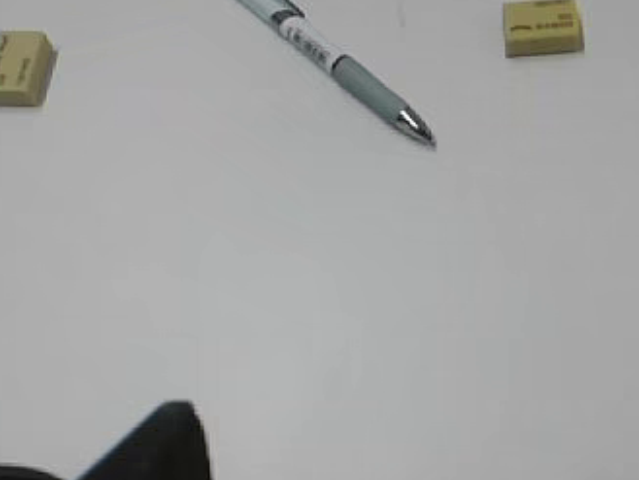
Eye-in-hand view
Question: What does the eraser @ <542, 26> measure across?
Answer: Approx. 0.9 inches

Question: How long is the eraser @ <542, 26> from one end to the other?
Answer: Approx. 1.3 inches

